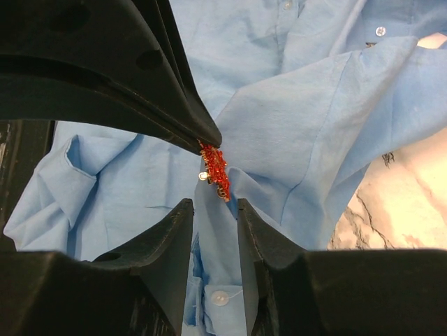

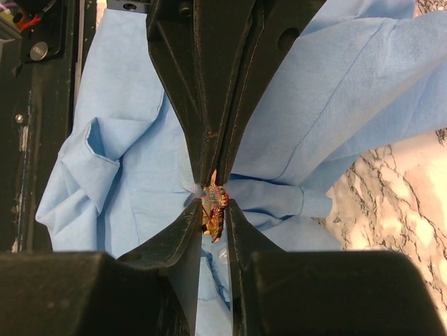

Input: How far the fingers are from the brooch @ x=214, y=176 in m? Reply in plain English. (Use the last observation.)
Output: 0.021 metres away.
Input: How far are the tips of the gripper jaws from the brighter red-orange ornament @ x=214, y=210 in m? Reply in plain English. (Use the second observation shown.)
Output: About 0.014 metres.
